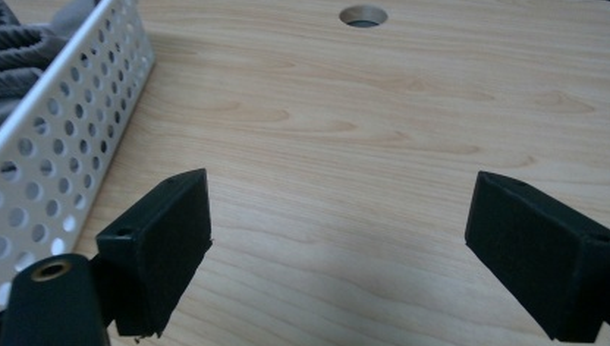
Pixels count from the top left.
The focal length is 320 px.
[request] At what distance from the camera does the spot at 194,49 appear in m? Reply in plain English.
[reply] The depth is 0.307 metres.
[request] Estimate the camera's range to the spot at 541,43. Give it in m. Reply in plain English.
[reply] Close to 0.284 metres.
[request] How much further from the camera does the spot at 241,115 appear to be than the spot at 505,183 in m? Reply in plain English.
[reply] Approximately 0.163 metres.
